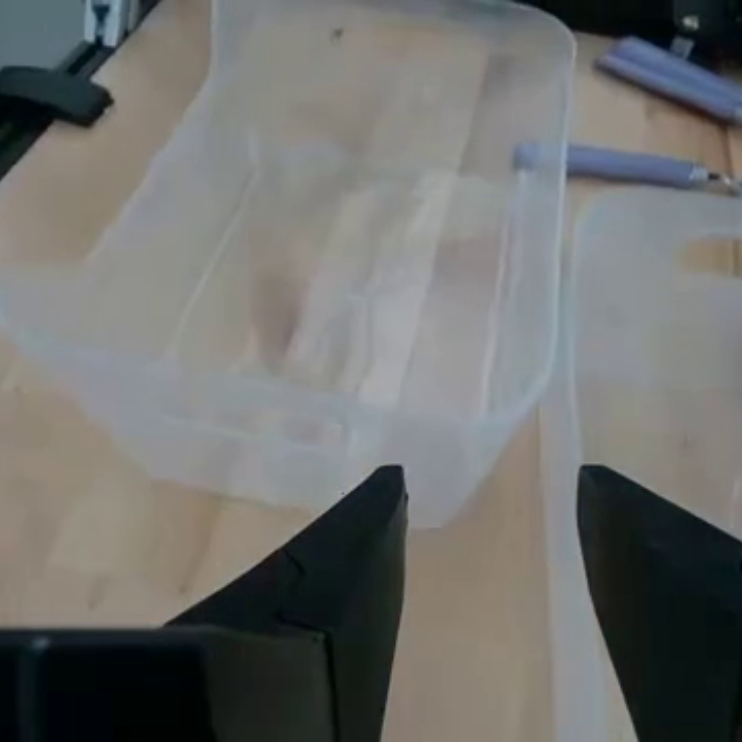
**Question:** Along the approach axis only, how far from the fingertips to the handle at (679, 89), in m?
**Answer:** about 0.327 m

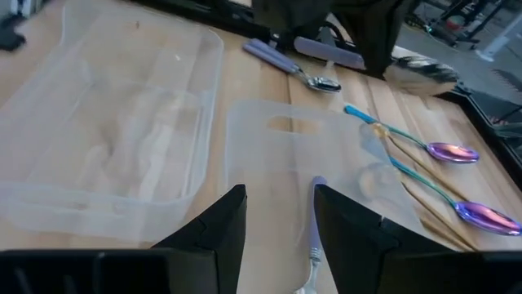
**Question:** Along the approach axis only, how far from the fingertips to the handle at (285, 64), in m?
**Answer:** about 0.351 m

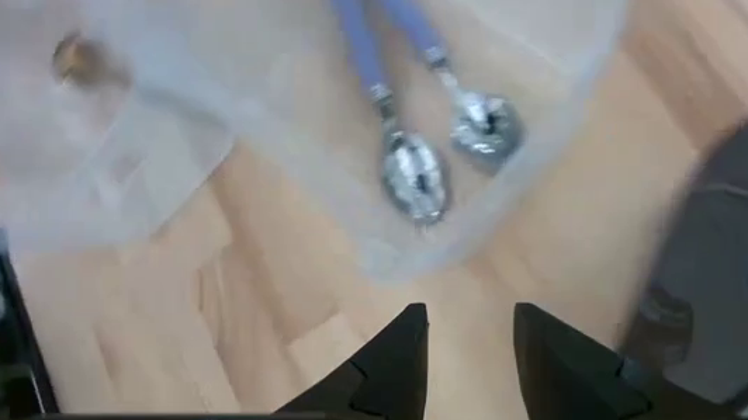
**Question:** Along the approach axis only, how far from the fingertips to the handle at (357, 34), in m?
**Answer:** about 0.209 m

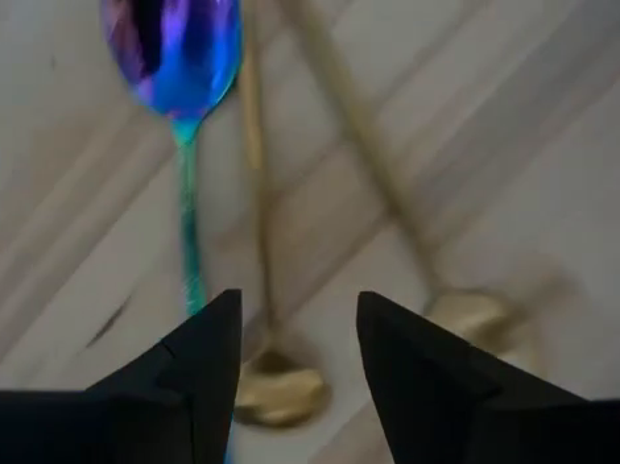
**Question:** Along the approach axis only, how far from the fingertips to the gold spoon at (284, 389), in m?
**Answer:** about 0.026 m

